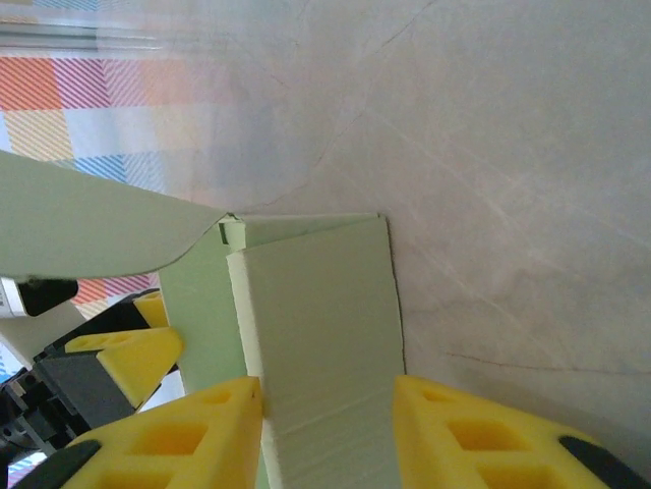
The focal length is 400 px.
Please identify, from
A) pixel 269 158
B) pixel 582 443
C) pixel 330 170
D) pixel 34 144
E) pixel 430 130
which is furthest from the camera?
pixel 34 144

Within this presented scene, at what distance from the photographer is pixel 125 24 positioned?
1.287 feet

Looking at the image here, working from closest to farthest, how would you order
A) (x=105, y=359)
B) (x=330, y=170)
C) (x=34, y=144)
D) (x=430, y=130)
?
(x=430, y=130) → (x=330, y=170) → (x=105, y=359) → (x=34, y=144)

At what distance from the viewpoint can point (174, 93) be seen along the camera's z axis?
0.278 metres

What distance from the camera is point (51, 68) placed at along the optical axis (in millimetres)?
692

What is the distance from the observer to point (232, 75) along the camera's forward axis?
7.06 inches

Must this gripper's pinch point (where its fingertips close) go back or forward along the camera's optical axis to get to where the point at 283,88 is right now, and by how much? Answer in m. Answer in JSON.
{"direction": "forward", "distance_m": 0.048}

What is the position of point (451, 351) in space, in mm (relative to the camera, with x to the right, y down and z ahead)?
(32, 26, 96)

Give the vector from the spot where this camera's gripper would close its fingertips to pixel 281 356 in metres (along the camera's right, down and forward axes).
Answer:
(-0.011, -0.009, 0.001)

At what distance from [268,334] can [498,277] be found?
0.168ft

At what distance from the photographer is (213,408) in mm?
75

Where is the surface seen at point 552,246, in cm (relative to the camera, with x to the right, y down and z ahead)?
(4.0, 0.0, 6.9)

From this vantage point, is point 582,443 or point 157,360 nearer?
point 582,443

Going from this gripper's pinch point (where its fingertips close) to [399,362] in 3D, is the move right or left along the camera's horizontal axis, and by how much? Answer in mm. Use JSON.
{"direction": "right", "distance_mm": 20}

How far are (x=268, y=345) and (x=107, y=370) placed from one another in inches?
5.94

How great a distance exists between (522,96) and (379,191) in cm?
4.4

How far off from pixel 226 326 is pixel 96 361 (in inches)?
2.61

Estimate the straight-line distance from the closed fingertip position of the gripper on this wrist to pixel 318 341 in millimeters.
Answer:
13

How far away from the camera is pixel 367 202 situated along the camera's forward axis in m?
0.112

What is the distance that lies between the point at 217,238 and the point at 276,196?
6.4 centimetres

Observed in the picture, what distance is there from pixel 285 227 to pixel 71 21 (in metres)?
0.787

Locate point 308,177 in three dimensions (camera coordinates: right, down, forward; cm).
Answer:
(-0.4, -2.4, 13.9)

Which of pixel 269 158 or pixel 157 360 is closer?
pixel 269 158

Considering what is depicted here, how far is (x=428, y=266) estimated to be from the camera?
0.097 metres

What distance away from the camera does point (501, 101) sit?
0.072m

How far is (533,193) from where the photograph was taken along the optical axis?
70 mm
